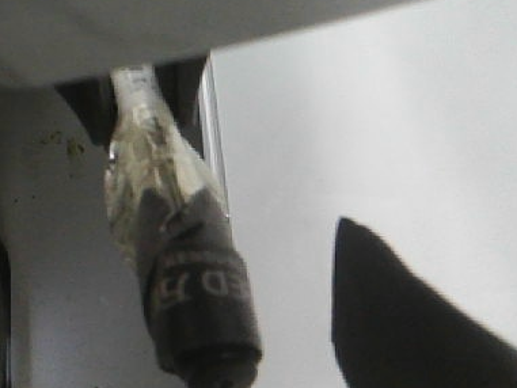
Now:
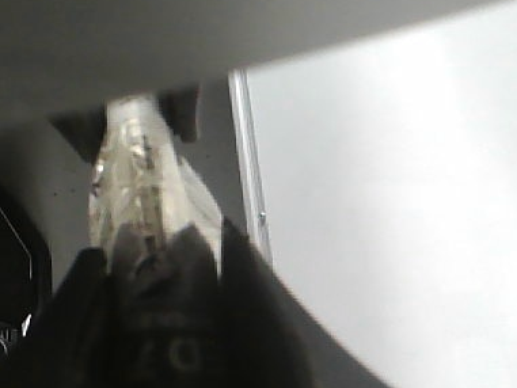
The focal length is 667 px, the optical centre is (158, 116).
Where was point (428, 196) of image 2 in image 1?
[376, 205]
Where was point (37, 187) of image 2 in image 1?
out of view
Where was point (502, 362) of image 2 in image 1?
hidden
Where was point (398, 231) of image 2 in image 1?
hidden
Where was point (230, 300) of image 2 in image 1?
on the gripper
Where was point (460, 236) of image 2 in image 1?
[404, 243]
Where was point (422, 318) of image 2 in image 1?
hidden
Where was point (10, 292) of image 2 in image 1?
out of view
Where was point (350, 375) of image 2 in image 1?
on the gripper
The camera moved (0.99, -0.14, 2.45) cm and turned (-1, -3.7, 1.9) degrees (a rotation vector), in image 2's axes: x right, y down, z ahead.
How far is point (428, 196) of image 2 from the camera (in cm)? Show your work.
In image 1: (376, 205)
Lens distortion: small
With the camera's turn undone = (376, 205) rotated by (1, 3.7, -1.9) degrees = (427, 187)
Parallax in y = 187 - 196 = -9 px, too small to triangulate
Depth by eye: about 33.8 cm
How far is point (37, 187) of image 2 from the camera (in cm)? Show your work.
In image 1: out of view, so can't triangulate
Depth by eye: about 117.1 cm
